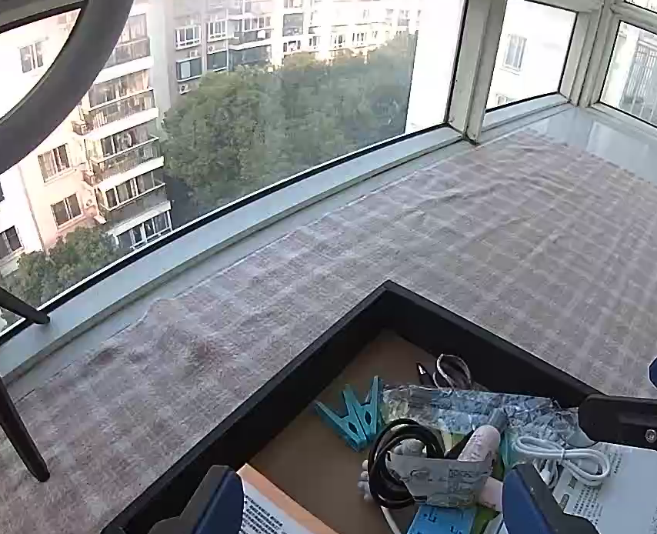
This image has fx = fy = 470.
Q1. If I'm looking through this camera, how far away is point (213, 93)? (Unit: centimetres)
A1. 49.2 centimetres

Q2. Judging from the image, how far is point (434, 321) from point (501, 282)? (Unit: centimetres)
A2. 15.9 centimetres

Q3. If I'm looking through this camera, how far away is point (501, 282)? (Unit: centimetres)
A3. 51.5 centimetres

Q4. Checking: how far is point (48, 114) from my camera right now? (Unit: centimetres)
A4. 24.0 centimetres

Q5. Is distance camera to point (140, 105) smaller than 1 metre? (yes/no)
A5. yes

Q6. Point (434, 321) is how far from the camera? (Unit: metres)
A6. 0.401 metres

